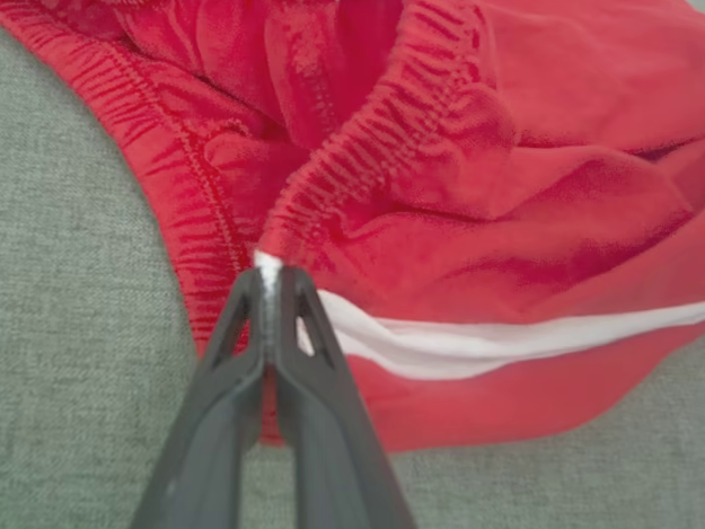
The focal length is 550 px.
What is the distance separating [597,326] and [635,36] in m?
0.132

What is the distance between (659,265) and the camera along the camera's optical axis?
0.180m

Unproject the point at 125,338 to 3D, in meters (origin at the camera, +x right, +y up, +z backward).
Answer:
(-0.053, -0.018, -0.122)

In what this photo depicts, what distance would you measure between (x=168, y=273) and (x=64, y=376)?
0.117 ft

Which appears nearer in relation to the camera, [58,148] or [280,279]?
[280,279]

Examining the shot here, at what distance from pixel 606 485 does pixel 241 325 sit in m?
0.121

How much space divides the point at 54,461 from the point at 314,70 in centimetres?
11.1

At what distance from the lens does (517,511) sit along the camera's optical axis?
145 millimetres

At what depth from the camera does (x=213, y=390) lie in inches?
2.96

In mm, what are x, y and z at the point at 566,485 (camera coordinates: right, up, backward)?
(57, -59, -154)

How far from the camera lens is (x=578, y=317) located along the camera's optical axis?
0.169m

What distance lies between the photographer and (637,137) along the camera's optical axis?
0.206m

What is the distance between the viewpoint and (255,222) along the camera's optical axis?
0.142 metres

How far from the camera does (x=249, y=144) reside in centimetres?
15.0

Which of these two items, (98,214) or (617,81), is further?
(617,81)

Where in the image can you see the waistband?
(397,100)

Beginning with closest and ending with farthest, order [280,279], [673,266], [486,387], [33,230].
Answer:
[280,279] < [33,230] < [486,387] < [673,266]

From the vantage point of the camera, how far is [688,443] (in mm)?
177
